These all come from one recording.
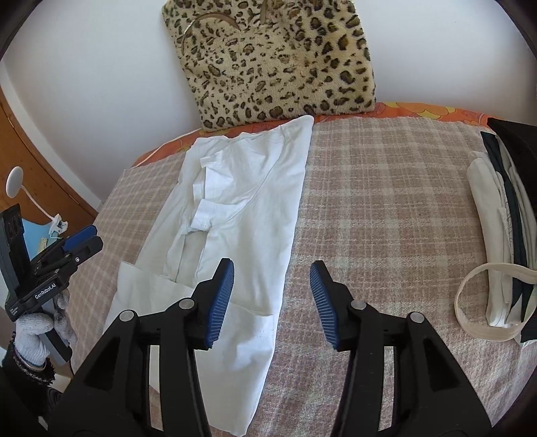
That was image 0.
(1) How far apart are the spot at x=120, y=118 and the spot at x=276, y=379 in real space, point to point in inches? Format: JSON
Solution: {"answer_in": 33.3}
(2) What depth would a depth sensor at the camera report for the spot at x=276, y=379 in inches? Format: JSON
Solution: {"answer_in": 5.0}
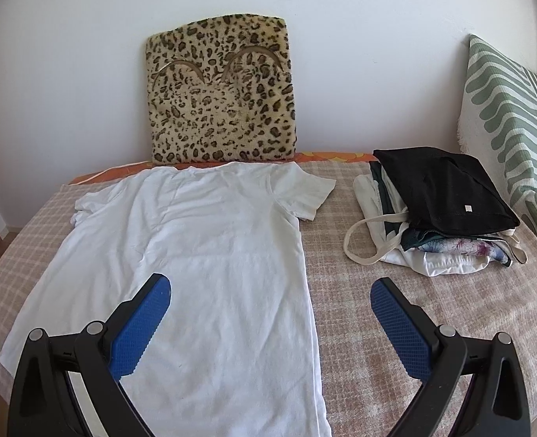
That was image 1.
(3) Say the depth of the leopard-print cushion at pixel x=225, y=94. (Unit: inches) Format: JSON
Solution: {"answer_in": 19.5}
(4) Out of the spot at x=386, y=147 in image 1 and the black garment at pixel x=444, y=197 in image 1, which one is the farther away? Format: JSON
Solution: {"answer": "spot at x=386, y=147 in image 1"}
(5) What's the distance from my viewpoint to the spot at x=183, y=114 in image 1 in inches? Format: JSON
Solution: {"answer_in": 20.1}
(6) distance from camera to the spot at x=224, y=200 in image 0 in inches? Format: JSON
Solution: {"answer_in": 9.3}
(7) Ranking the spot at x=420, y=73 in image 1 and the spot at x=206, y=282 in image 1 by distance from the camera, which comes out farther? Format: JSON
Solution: {"answer": "spot at x=420, y=73 in image 1"}
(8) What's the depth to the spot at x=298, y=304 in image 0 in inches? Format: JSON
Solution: {"answer_in": 6.3}
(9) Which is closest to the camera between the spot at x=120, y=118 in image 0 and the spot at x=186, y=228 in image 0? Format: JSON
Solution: {"answer": "spot at x=186, y=228 in image 0"}
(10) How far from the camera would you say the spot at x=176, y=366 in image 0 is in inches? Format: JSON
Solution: {"answer_in": 1.8}
